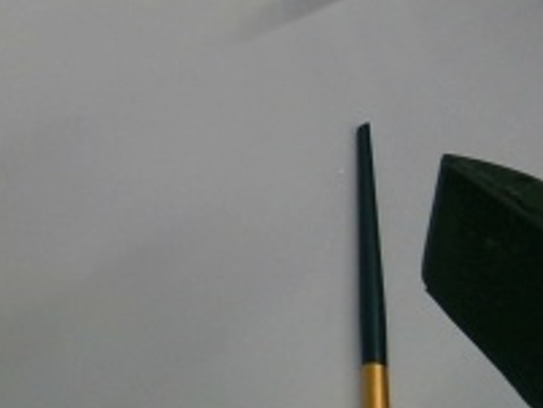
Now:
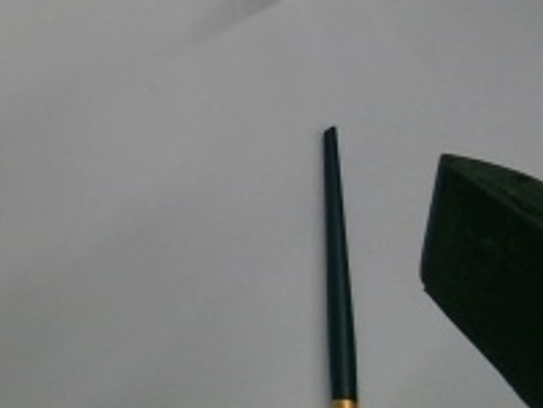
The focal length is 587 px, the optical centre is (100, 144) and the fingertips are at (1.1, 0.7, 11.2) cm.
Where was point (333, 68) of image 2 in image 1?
[367, 73]
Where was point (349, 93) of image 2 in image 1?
[381, 95]
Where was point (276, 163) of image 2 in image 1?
[311, 153]
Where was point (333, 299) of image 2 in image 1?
[365, 289]
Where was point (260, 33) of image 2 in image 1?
[298, 38]
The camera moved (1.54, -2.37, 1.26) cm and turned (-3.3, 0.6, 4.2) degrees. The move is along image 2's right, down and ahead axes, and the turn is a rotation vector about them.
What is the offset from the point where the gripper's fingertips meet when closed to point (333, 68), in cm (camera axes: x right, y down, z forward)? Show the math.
Same point in image 1: (367, 73)
Lens distortion: small
With the camera's turn undone = (367, 73) rotated by (3.3, -0.6, -4.2) degrees = (355, 20)
Shift in y = 20 - 68 = -48 px
Pixels from centre = 20 - 144 = -124 px
Depth = (focal length * move down - pixels from centre * move ahead) / shift = (587 * (-2.37) - (-124) * 1.26) / (-48) = (-1391.19 - (-156.24)) / (-48) = -1234.95 / (-48) = 25.7 cm
Right of the camera = (x - centre x) * depth / focal length = (333 - 100) * 25.7 / 587 = 10.2 cm
Down from the camera = (y - centre y) * depth / focal length = (68 - 144) * 25.7 / 587 = -3.3 cm
Offset = (right, down, depth) - fingertips = (10.2, -3.3, 25.7) - (1.1, 0.7, 11.2) = (9.1, -4.0, 14.5) cm
Between the fingers? no
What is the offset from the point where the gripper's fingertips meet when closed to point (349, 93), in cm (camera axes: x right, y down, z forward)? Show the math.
Same point in image 1: (381, 95)
Lens distortion: small
With the camera's turn undone = (381, 95) rotated by (3.3, -0.6, -4.2) degrees = (370, 41)
Shift in y = 41 - 93 = -52 px
Pixels from centre = 41 - 144 = -103 px
Depth = (focal length * move down - pixels from centre * move ahead) / shift = (587 * (-2.37) - (-103) * 1.26) / (-52) = (-1391.19 - (-129.78)) / (-52) = -1261.41 / (-52) = 24.3 cm
Right of the camera = (x - centre x) * depth / focal length = (349 - 100) * 24.3 / 587 = 10.3 cm
Down from the camera = (y - centre y) * depth / focal length = (93 - 144) * 24.3 / 587 = -2.1 cm
Offset = (right, down, depth) - fingertips = (10.3, -2.1, 24.3) - (1.1, 0.7, 11.2) = (9.2, -2.8, 13.1) cm
Between the fingers? no
